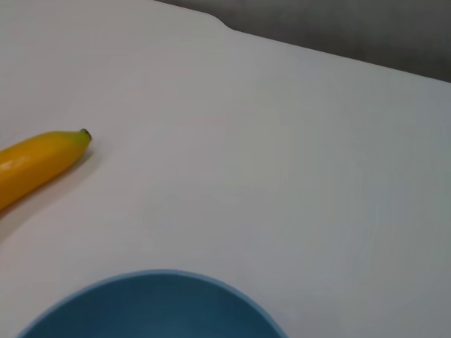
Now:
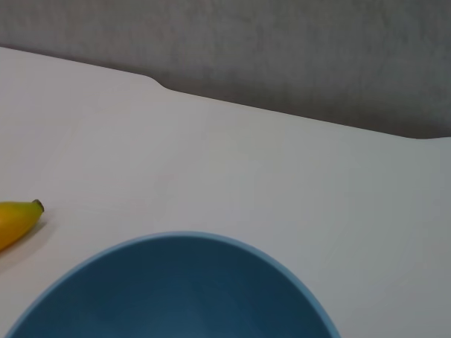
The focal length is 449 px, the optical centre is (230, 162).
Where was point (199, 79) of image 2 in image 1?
[267, 20]
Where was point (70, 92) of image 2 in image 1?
[134, 30]
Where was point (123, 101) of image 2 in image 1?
[188, 42]
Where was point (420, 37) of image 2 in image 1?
out of view
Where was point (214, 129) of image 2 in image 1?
[284, 76]
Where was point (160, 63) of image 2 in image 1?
[226, 1]
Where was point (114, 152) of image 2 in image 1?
[181, 96]
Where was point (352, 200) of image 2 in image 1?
[434, 161]
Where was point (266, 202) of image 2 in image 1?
[341, 158]
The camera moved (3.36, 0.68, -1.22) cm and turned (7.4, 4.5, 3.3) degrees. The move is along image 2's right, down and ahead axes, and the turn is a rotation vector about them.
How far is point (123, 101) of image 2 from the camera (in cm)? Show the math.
In image 1: (188, 42)
Lens distortion: small
Without the rotation = (188, 42) rotated by (-7.4, -4.5, -3.3) degrees = (148, 105)
Parallax in x = 148 - 123 = 25 px
Pixels from centre = 148 - 230 = -82 px
Depth = (focal length * move right - pixels from centre * move ahead) / parallax = (449 * 3.36 - (-82) * (-1.22)) / 25 = (1508.64 - 100.04) / 25 = 1408.6 / 25 = 56.3 cm
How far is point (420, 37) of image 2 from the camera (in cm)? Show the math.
In image 1: out of view, so can't triangulate
Depth: about 46.6 cm
